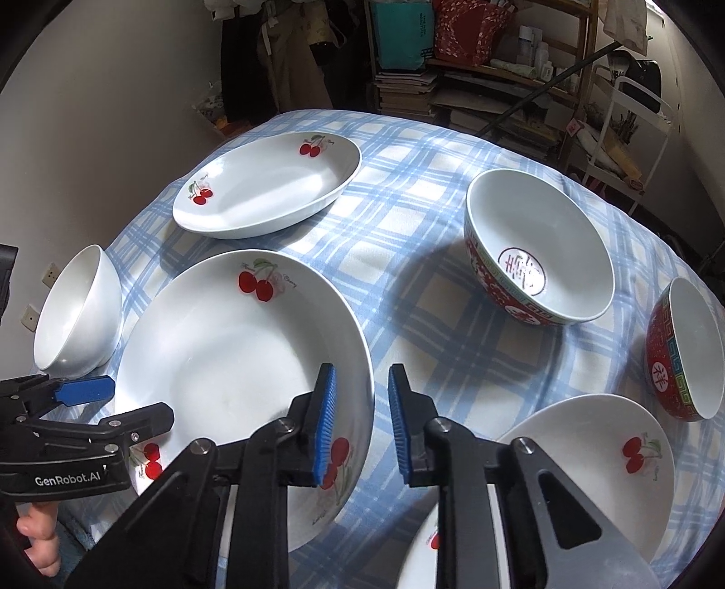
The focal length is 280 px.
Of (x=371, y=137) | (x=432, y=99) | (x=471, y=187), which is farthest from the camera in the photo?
(x=432, y=99)

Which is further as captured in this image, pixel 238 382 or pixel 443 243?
pixel 443 243

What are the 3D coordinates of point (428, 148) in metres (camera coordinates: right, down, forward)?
(0.073, -0.164, 0.264)

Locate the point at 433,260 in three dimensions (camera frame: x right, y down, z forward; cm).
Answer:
(4.8, -2.6, 18.0)

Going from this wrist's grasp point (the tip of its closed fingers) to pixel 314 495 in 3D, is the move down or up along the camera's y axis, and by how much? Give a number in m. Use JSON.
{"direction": "down", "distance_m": 0.057}

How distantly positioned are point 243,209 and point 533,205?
0.247m

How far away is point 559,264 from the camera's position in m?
0.166

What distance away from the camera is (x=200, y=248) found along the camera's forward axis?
21.5cm

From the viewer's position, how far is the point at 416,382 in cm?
14.6

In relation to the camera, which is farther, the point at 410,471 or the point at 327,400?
the point at 327,400

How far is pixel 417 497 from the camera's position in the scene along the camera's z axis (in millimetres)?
115

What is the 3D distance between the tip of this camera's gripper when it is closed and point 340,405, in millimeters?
19

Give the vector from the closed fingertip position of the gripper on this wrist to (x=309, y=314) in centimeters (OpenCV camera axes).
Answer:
(-3.1, -2.8, 2.9)

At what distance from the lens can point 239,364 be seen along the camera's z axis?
163mm

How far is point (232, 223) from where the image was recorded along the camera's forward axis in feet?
0.744

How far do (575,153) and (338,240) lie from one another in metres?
0.830

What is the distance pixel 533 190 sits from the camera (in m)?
0.161

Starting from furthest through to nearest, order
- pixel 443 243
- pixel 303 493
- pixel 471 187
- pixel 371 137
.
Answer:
pixel 371 137
pixel 443 243
pixel 471 187
pixel 303 493

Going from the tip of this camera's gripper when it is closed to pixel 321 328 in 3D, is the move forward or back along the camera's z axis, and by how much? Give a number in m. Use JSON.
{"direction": "forward", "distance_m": 0.024}

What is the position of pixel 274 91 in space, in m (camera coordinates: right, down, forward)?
(-0.302, -0.729, 0.739)

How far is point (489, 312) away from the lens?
0.538ft

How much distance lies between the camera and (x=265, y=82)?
2.277 ft

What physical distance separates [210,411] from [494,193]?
0.755 ft

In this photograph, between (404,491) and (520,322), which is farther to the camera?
(520,322)

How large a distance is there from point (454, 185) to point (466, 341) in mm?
147

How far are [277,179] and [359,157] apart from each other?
3.83 inches

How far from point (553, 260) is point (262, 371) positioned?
214 mm
